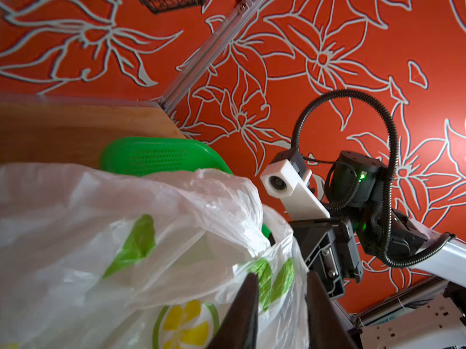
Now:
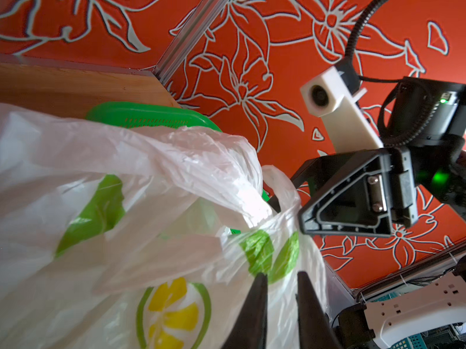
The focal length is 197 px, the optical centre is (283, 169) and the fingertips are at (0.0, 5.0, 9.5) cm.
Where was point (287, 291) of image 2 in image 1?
[283, 309]
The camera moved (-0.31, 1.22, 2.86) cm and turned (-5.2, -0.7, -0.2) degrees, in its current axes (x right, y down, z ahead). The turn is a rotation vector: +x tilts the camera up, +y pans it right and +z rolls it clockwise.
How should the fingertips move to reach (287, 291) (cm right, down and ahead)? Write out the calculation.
Same point in image 1: (283, 309)
Lens distortion: small
Corrected for the turn = (283, 309) rotated by (5.2, 0.7, 0.2) degrees = (285, 284)
Parallax in y = 284 - 291 = -7 px, too small to triangulate
Depth by eye ≈ 13.9 cm
Right of the camera ≈ 0.3 cm
Down from the camera ≈ 8.1 cm
Offset = (right, down, depth) - fingertips = (0.3, 8.1, 13.9) - (0.0, 5.0, 9.5) = (0.3, 3.1, 4.4) cm
Between the fingers? no
